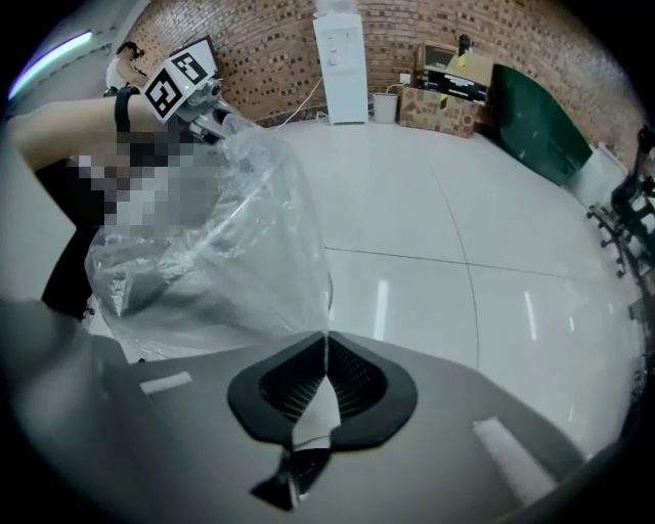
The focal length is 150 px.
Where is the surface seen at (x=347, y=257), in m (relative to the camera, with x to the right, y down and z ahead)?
(0.051, 0.001, 0.396)

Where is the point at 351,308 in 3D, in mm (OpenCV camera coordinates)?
(53, 114, 329)

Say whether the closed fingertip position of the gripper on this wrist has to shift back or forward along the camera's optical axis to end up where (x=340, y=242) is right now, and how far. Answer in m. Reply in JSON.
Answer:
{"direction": "forward", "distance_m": 0.317}

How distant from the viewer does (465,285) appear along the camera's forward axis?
0.30 meters

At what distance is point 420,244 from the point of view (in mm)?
384

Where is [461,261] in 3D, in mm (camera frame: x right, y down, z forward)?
(356, 12, 338)

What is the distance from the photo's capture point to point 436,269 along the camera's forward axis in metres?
0.34

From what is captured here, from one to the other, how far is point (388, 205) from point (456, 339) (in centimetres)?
42.0

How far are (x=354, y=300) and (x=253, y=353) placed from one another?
28.9 centimetres

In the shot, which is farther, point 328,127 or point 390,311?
point 328,127

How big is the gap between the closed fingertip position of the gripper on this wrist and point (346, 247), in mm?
320

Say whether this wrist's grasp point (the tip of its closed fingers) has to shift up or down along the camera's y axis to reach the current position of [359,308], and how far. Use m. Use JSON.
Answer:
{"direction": "down", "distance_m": 0.061}

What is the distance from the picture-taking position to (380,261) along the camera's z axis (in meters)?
0.38

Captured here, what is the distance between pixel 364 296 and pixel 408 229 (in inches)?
9.33

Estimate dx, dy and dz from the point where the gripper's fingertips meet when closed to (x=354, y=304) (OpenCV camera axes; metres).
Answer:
(0.067, 0.053, 0.226)

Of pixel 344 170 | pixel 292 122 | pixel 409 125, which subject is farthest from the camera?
pixel 292 122

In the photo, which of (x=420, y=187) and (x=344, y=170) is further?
(x=344, y=170)

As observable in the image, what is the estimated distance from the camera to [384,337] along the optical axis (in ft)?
0.94

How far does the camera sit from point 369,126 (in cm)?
94.5

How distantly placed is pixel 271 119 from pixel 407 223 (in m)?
1.92

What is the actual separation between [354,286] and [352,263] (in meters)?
0.06

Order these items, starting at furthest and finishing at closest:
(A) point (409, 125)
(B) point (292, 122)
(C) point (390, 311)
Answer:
(B) point (292, 122), (A) point (409, 125), (C) point (390, 311)

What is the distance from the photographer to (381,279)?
0.35m

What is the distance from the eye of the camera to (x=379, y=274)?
0.36 m

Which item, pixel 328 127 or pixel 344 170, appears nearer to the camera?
pixel 344 170

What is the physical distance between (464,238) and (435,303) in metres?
0.24

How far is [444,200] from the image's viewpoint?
1.499 feet
